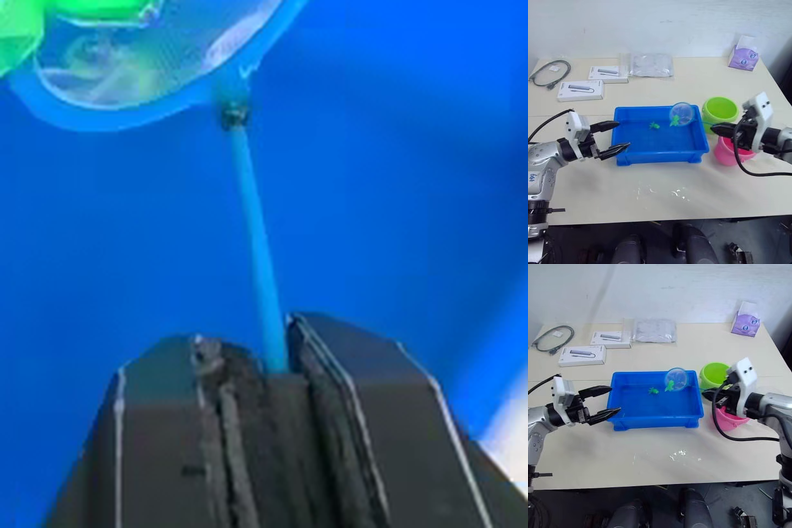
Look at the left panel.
> Depth to the point at (390, 366), please. (in inches) Digits only.
3
> The point at (397, 366) — depth (inches)? Digits only.
3
> Is the gap between the camera and the point at (294, 518) smaller than 5 inches?
yes
